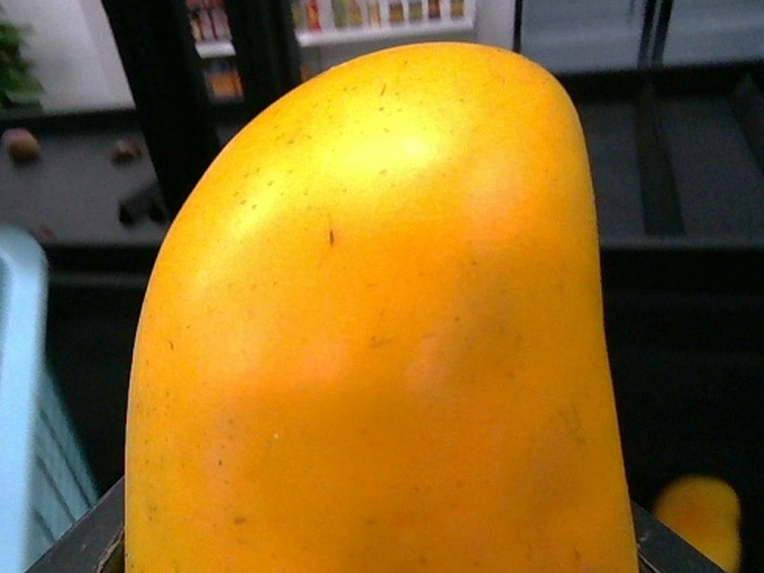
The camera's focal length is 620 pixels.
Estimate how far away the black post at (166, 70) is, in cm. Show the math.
True span ≈ 9.5 cm
Endpoints: (128, 84), (199, 60)
Span in pixels = √((199 - 128)² + (84 - 60)²) = 75 px
Depth = focal length × true span / span in pixels = 620 × 9.5 / 75 = 78.5 cm
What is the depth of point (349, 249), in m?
0.061
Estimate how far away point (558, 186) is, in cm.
6.7
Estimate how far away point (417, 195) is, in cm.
6.2
